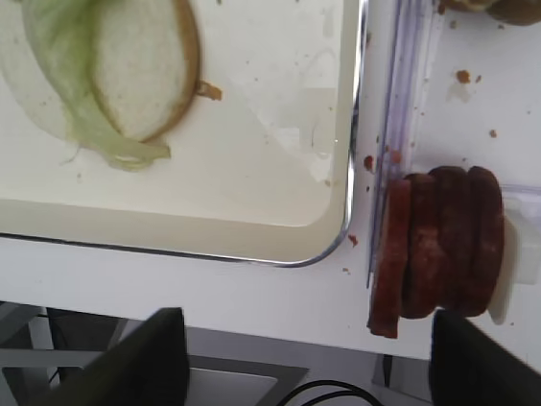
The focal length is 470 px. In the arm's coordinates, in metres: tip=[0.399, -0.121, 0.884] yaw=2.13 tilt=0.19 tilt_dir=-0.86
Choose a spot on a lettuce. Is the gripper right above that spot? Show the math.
Lettuce: pixel (58, 24)
Going straight down, the gripper lands at: (348, 207)
Offset right in the image ≈ -0.113 m
Offset up in the image ≈ 0.072 m
Image right, in the arm's axes = (cos(yaw), sin(yaw)) = (cos(2.13), sin(2.13)) = (-0.531, 0.848)
Image up, in the arm's axes = (-sin(yaw), cos(yaw)) = (-0.848, -0.531)
Move = offset right × image right + offset up × image up = -0.113 × (-0.531, 0.848) + 0.072 × (-0.848, -0.531) = (-0.001, -0.134) m
New position = tip + move = (0.399, -0.121) + (-0.001, -0.134) = (0.398, -0.255) m
Length of the move = √((-0.001)² + (-0.134)²) = 0.134 m
Lined up (within 0.02 m)? 0.134 ≥ 0.02, so no
